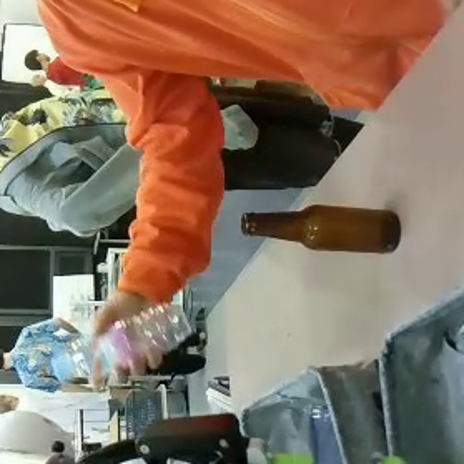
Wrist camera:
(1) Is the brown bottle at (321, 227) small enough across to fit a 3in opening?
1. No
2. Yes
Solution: 2. Yes
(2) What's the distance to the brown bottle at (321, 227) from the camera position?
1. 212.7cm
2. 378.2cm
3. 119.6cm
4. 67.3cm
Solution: 4. 67.3cm
